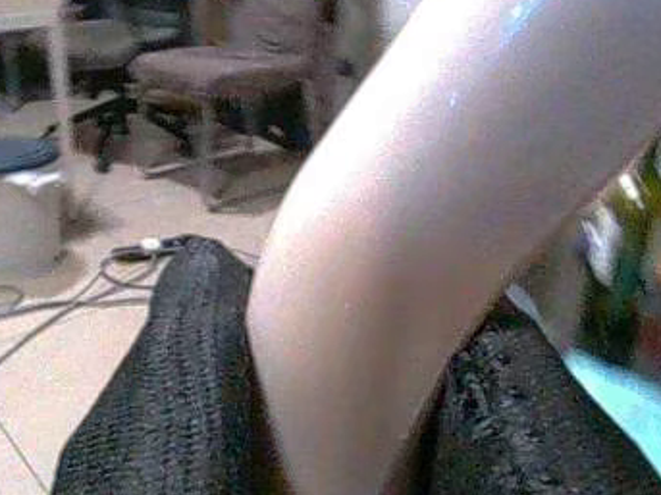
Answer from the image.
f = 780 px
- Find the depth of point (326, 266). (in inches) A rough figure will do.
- 3in
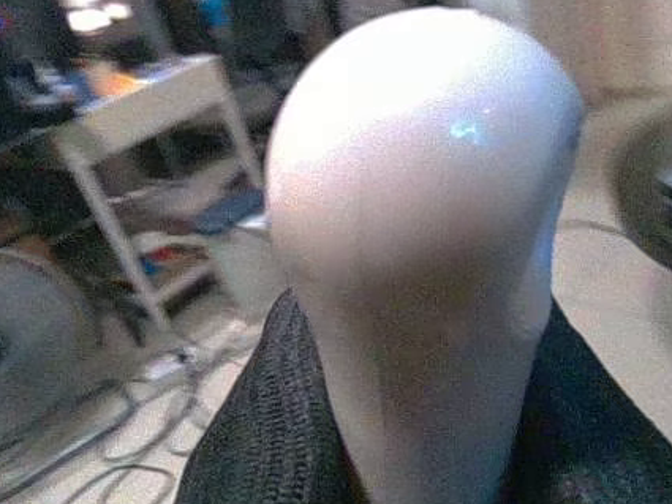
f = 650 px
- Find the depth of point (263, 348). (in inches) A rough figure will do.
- 3in
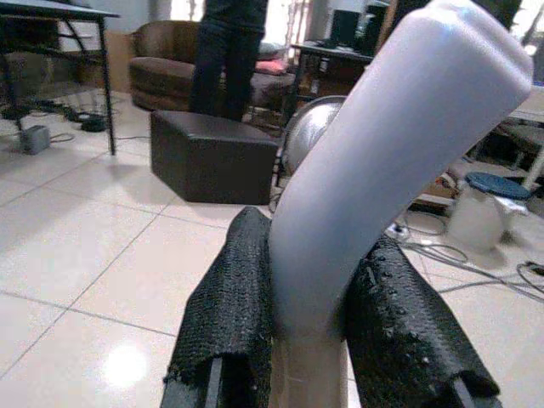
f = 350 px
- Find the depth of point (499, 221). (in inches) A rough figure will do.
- 51in
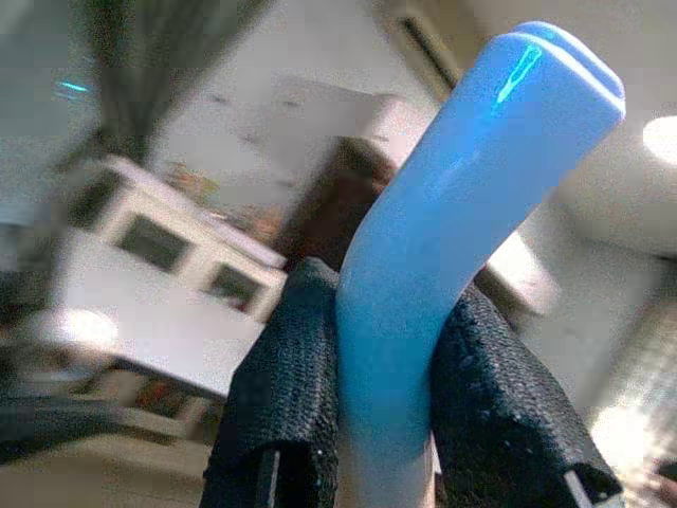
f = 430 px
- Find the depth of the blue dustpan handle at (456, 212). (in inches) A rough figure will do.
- 3in
